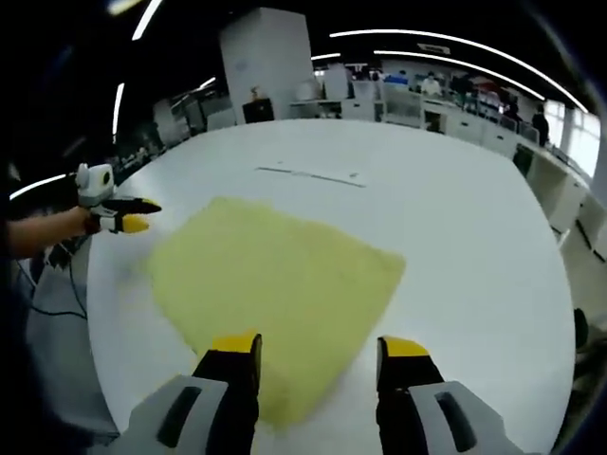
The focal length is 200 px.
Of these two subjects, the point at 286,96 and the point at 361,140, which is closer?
the point at 361,140

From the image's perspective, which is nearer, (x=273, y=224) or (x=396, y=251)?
(x=396, y=251)

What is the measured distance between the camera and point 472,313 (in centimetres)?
15.6

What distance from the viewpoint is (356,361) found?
151 millimetres

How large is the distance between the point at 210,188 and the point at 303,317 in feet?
1.384

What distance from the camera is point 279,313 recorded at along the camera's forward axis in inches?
7.40

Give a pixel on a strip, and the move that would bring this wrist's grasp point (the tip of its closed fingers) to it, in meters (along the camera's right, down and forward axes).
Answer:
(311,174), offset (-0.019, -0.201, 0.276)

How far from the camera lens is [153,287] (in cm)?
23.0

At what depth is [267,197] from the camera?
0.359 metres

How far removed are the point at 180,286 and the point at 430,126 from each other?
2.338 metres

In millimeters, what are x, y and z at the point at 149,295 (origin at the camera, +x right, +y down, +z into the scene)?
(-250, 77, 220)

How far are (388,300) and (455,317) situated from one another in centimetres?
7.7

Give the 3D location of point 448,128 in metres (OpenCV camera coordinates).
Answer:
(1.326, -1.160, 1.436)

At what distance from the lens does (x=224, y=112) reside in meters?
1.492

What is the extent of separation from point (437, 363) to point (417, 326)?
43 mm

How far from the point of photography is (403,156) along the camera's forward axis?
440 mm

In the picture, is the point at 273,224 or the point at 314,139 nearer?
the point at 273,224

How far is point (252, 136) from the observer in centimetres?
79.1

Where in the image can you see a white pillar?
(266, 62)
